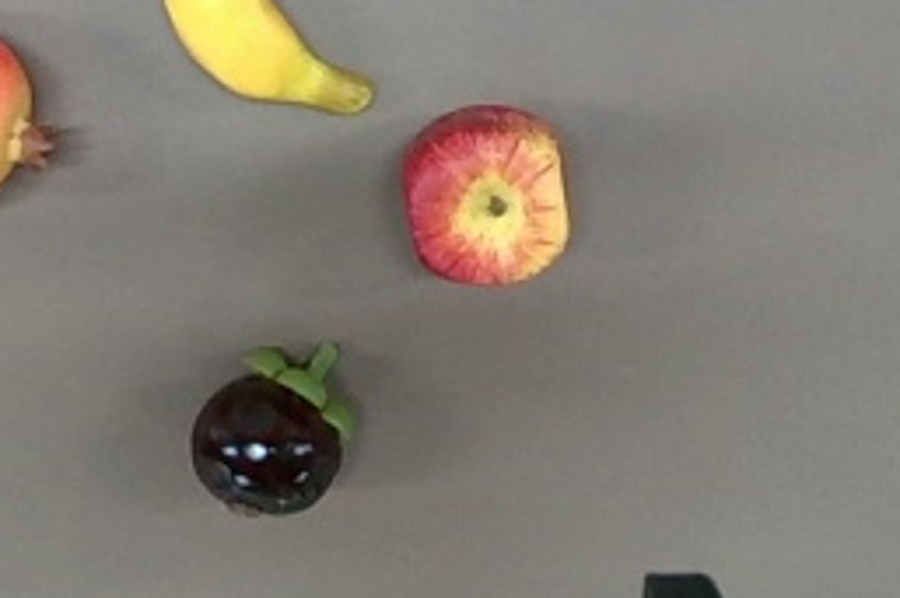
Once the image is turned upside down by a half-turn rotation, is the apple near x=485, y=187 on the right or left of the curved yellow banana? Left
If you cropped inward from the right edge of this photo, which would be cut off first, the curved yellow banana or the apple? The apple
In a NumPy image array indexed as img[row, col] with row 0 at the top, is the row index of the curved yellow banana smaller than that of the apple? Yes
